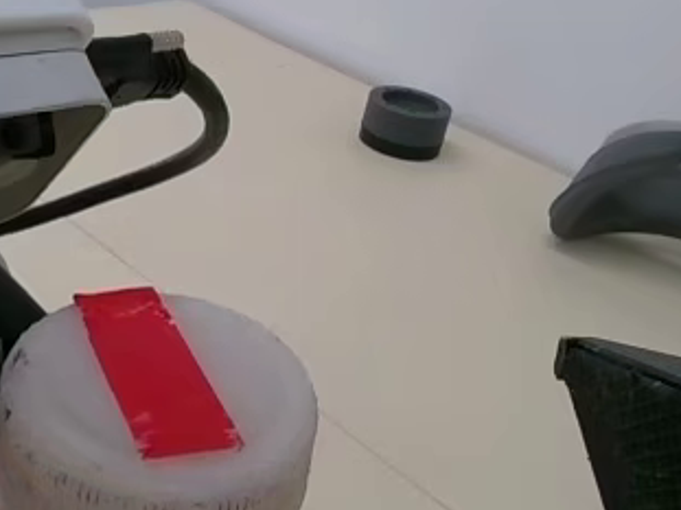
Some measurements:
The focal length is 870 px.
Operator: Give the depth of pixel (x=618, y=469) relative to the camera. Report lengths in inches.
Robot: 3.8in
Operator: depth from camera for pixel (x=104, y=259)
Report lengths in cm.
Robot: 43.8cm
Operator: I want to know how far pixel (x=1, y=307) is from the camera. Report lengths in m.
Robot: 0.152m
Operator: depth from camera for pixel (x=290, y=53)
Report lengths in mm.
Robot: 815mm
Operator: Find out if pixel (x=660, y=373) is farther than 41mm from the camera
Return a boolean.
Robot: true
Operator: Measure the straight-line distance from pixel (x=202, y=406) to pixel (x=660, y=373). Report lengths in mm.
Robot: 50mm
